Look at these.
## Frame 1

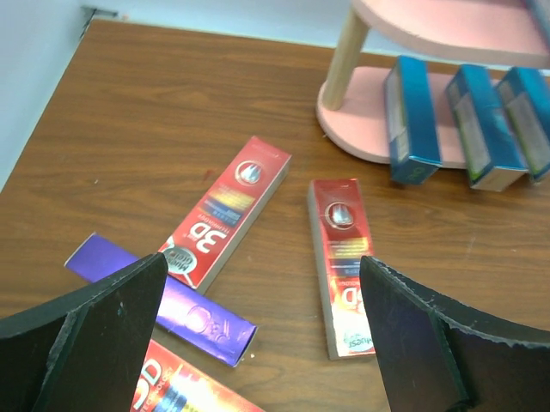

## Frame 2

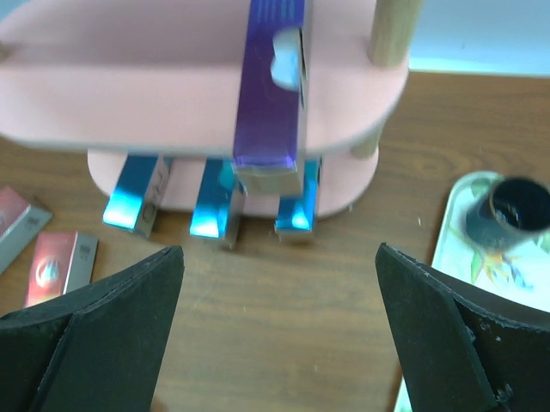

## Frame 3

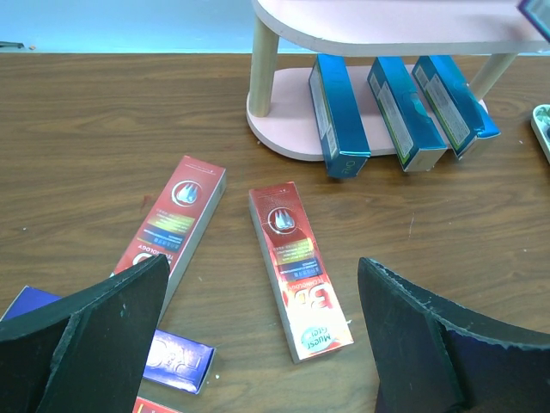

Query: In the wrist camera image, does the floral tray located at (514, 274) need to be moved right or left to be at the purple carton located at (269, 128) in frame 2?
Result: Left.
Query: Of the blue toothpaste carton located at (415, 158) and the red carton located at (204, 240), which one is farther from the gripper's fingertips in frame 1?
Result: The blue toothpaste carton.
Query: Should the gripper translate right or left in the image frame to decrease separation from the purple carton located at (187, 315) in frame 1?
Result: Left.
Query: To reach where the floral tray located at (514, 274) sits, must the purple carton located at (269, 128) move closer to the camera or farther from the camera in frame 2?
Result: Farther.
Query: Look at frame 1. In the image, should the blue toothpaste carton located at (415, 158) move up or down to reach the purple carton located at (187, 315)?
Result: Down.
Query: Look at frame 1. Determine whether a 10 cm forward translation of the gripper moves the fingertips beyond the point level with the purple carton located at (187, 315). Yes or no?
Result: Yes.
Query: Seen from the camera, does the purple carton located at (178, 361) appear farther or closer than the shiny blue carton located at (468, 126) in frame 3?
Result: Closer.
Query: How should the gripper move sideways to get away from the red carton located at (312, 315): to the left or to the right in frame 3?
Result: Left.
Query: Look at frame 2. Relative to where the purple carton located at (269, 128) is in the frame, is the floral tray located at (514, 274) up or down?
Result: Down.
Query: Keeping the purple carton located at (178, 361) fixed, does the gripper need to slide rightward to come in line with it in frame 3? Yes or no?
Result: No.
